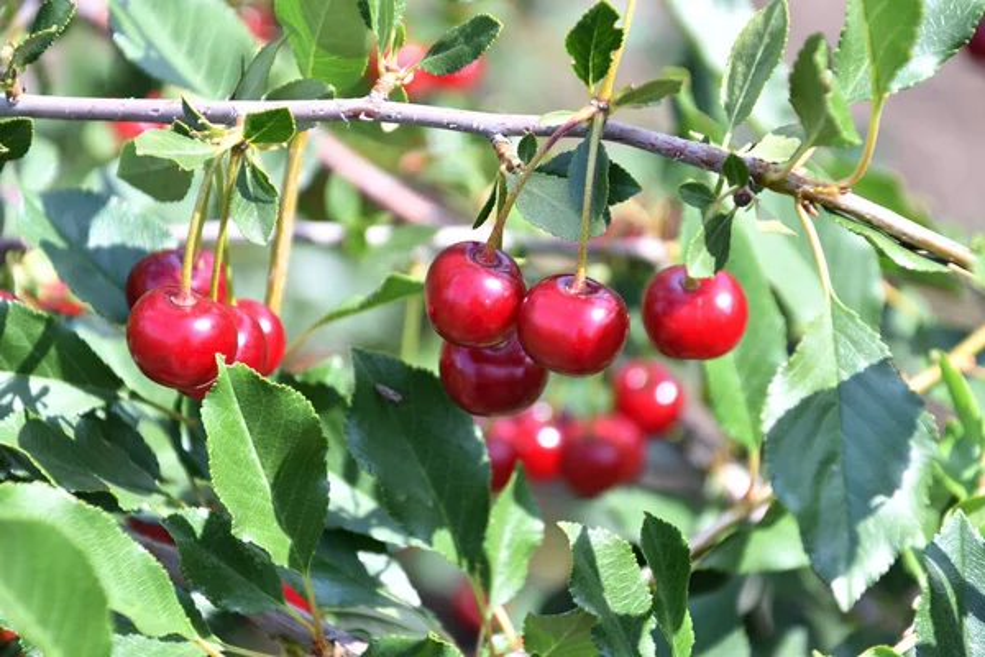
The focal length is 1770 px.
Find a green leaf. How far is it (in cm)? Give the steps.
Location: (842, 449)
Opposite edges: (833, 304), (859, 597)
Apparent size = sqrt((859 - 833)^2 + (597 - 304)^2) = 294 px
Real size: about 5.0 cm
Depth = focal length * real size / apparent size = 1770 * 5.0 / 294 = 30.1 cm
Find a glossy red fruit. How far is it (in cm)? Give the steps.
Location: (179, 337)
Opposite edges: (128, 321), (235, 355)
Apparent size = sqrt((235 - 128)^2 + (355 - 321)^2) = 112 px
Real size: about 1.9 cm
Depth = focal length * real size / apparent size = 1770 * 1.9 / 112 = 30.0 cm
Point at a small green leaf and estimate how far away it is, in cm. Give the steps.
Location: (421, 457)
Opposite edges: (360, 350), (480, 569)
Apparent size = sqrt((480 - 360)^2 + (569 - 350)^2) = 250 px
Real size: about 4.6 cm
Depth = focal length * real size / apparent size = 1770 * 4.6 / 250 = 32.6 cm
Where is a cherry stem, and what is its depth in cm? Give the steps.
Location: (286, 224)
Opposite edges: (274, 312), (299, 133)
Apparent size = sqrt((299 - 274)^2 + (312 - 133)^2) = 181 px
Real size: about 3.4 cm
Depth = focal length * real size / apparent size = 1770 * 3.4 / 181 = 33.2 cm
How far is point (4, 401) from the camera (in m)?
0.308
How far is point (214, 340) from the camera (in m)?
0.294
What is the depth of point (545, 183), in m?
0.297
